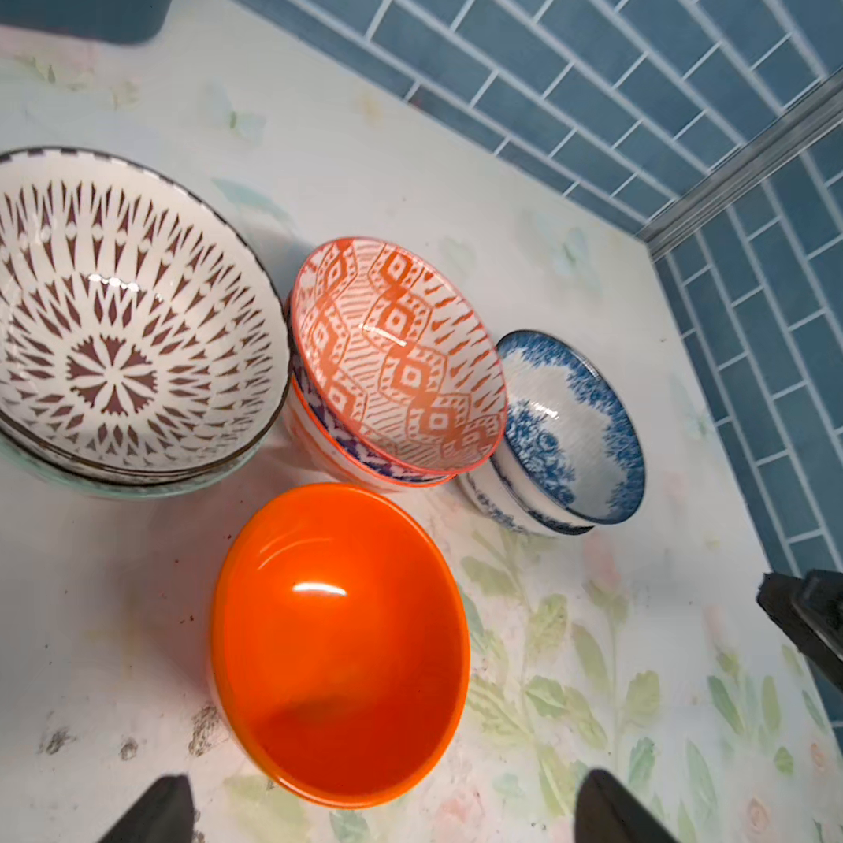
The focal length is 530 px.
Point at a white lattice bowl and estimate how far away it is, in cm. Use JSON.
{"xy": [102, 311], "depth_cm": 21.5}
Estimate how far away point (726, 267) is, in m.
0.667
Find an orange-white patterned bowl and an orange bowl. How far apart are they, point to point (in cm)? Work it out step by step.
Orange-white patterned bowl: pixel (391, 337), depth ~ 28.8 cm
Orange bowl: pixel (338, 622), depth ~ 24.3 cm
Gap in the image plane ~ 13.6 cm
Depth gap = 28.8 - 24.3 = 4.5 cm
Distance = sqrt(gap in the image plane**2 + depth gap**2) = sqrt(13.6**2 + 4.5**2) = 14.3 cm
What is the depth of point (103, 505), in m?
0.218
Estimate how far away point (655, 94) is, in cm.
55.7
